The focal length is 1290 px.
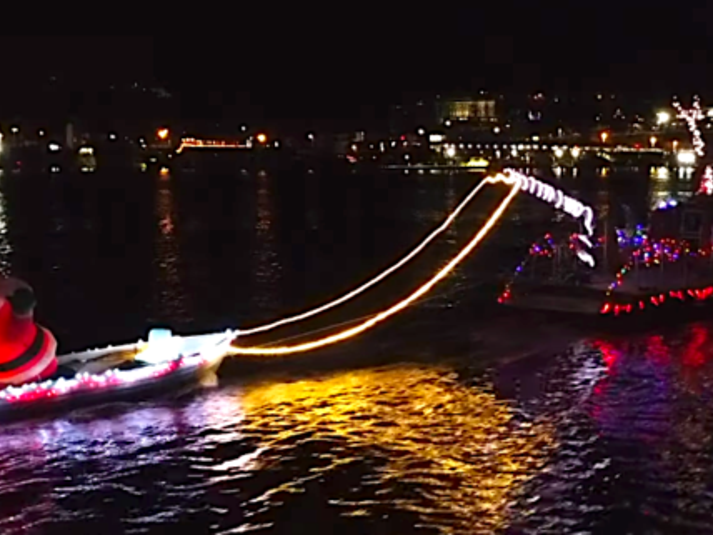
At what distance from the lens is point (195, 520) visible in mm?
16251

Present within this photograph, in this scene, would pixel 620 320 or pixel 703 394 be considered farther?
pixel 620 320

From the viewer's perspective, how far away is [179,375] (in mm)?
22337

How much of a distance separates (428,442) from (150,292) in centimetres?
2000

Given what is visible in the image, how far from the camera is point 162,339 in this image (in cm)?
2301

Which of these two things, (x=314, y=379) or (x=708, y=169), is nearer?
(x=314, y=379)

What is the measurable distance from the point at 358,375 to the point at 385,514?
7.89 m

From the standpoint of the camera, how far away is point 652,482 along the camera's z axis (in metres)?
17.3

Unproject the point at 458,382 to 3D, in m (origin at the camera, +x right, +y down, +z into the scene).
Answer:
(1.87, 2.10, 23.52)

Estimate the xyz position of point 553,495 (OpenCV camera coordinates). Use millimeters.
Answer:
(2581, 2985, 16820)

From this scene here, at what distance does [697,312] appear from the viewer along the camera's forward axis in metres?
30.3

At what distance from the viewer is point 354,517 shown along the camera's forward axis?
16.2 metres

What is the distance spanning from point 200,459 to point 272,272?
2512 centimetres

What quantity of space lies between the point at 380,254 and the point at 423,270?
845cm

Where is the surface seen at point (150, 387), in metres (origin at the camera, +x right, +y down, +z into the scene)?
(-3.45, 2.02, 21.93)

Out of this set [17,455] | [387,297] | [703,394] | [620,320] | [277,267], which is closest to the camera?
[17,455]

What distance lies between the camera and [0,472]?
18122 mm

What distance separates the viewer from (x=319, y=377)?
2389cm

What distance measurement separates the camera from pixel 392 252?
52958 millimetres

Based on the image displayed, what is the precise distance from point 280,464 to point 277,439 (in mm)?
1232

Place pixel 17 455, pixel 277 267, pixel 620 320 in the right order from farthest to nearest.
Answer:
pixel 277 267 > pixel 620 320 > pixel 17 455

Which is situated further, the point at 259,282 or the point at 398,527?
the point at 259,282

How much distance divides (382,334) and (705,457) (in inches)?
441
